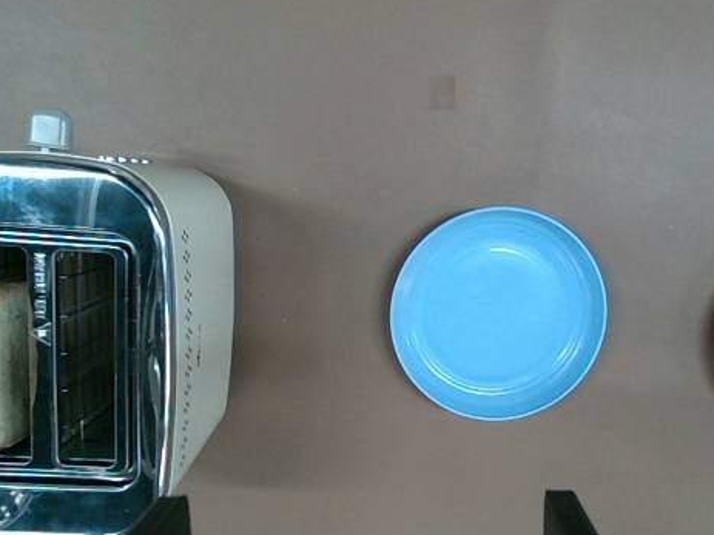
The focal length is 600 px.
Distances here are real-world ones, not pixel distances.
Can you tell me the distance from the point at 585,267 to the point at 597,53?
0.629 feet

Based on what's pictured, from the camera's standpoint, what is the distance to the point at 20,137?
54.6cm

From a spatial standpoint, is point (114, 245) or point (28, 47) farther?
point (28, 47)

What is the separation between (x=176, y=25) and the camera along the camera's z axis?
528mm

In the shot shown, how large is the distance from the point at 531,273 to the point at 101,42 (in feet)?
1.399

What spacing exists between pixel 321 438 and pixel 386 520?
108mm

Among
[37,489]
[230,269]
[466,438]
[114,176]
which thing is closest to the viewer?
[114,176]

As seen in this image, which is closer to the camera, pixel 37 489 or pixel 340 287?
pixel 37 489

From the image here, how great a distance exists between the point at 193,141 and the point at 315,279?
0.532 ft

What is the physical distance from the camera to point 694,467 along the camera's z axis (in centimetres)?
57.0

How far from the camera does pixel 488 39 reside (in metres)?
0.520

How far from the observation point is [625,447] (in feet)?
1.868

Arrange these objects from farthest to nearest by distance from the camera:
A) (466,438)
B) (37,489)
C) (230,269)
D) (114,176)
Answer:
(466,438), (230,269), (37,489), (114,176)

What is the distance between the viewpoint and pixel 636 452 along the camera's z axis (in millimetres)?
570

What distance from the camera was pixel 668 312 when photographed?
0.549 m

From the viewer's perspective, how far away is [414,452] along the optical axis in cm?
57.6

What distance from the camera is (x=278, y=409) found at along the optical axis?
57.4 cm

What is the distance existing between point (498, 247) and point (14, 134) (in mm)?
436

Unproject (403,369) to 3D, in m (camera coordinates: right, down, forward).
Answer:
(0.045, 0.097, 0.565)

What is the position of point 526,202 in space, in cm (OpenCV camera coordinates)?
(15.6, -5.9, 53.9)

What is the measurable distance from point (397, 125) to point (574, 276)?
0.693 feet

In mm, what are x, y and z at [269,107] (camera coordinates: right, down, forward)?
(-76, -140, 535)

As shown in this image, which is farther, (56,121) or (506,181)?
(506,181)
